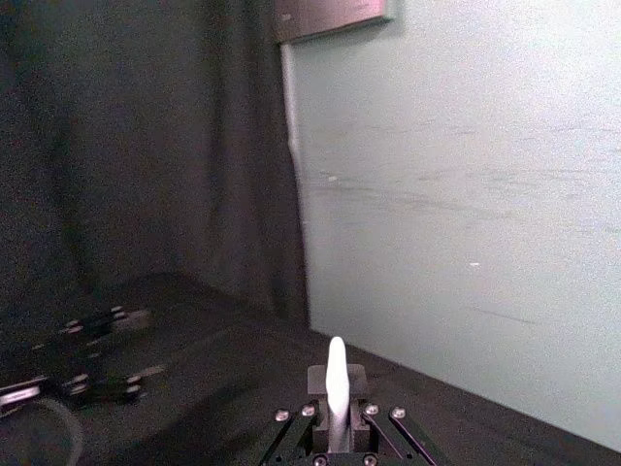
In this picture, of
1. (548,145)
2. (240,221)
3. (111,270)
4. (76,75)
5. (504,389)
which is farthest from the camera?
(240,221)

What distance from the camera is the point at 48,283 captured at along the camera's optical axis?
0.723m

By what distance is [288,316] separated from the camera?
0.991 metres

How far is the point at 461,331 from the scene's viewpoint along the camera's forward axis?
2.506 ft

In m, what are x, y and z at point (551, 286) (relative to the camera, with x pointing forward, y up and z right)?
(0.636, -0.090, 0.405)

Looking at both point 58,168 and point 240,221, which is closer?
point 58,168

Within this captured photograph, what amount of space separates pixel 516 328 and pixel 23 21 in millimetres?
992

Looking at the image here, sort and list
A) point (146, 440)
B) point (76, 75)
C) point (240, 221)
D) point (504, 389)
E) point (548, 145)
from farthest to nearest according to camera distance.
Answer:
point (240, 221)
point (504, 389)
point (76, 75)
point (548, 145)
point (146, 440)

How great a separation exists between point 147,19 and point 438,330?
2.763 feet

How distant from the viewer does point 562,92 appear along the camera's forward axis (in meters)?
0.558

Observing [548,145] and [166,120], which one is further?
[166,120]

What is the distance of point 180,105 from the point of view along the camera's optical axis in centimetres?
79.0

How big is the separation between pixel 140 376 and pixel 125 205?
53.4 centimetres

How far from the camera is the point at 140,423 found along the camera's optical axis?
0.424 meters

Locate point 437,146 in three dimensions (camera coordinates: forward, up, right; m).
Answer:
(0.698, 0.160, 0.233)

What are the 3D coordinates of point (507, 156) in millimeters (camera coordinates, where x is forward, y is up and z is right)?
(626, 127, 327)

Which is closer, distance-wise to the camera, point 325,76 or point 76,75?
point 76,75

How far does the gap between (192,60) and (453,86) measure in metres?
0.514

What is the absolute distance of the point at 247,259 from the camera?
3.108ft

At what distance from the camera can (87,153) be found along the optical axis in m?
0.723

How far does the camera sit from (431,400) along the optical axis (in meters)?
0.426

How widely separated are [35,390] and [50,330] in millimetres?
399

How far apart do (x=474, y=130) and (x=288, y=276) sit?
53.4cm
